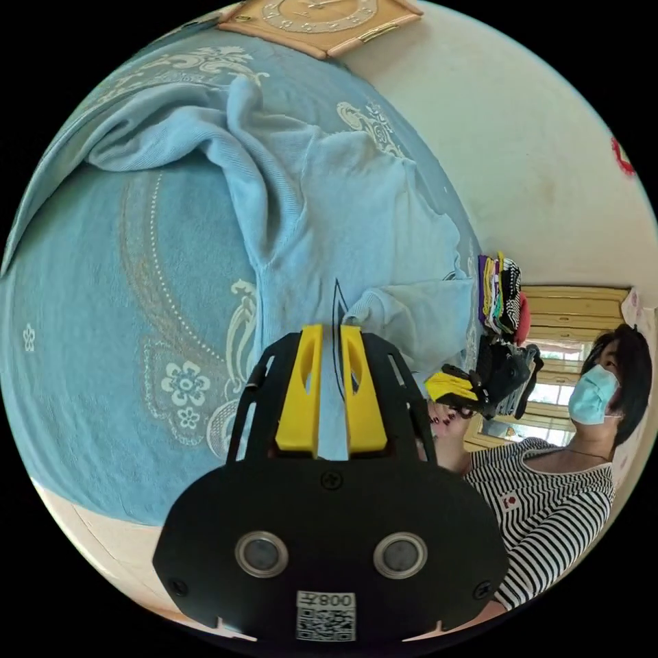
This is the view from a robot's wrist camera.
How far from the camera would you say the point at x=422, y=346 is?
35.8 cm.
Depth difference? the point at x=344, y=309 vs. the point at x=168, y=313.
10.8 cm.
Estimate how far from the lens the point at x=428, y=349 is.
37.4 cm.
